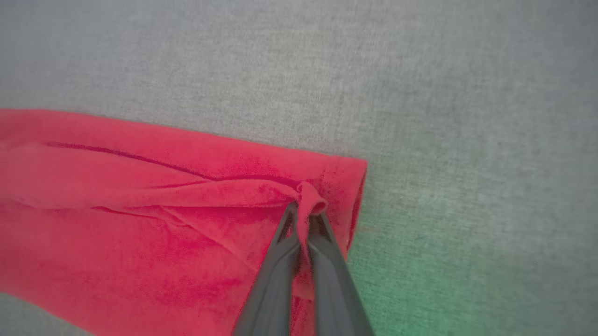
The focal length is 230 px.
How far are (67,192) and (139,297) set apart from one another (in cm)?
8.6

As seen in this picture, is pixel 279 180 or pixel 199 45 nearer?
pixel 279 180

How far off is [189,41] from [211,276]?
158mm

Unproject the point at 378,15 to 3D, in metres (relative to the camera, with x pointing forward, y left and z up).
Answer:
(0.140, -0.050, 0.095)

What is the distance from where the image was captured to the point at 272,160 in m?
0.12

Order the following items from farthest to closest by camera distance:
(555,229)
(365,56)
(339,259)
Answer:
(365,56) > (555,229) > (339,259)

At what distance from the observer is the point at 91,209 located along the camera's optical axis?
14.0 cm

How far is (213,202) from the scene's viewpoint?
11.8 centimetres

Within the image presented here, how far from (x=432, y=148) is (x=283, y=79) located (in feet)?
0.30

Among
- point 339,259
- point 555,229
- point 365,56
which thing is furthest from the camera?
point 365,56

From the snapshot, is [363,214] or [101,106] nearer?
[363,214]

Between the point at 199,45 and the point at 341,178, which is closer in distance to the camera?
the point at 341,178

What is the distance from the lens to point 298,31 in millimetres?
147

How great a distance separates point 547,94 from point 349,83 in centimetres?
9.7

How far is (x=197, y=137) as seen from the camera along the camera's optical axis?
13.2cm

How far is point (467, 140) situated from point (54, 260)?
0.843 feet

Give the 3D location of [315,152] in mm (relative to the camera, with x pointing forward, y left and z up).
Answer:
(116, -8, 7)

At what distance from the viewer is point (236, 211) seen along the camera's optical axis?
4.66 inches

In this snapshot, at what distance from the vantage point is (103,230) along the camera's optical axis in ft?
0.44

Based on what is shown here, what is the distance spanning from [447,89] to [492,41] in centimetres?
3.7

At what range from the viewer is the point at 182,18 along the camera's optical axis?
17.1 cm

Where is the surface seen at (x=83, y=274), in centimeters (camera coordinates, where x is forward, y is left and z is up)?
(13.3, 13.1, -6.6)

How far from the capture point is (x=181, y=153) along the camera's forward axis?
0.13 metres
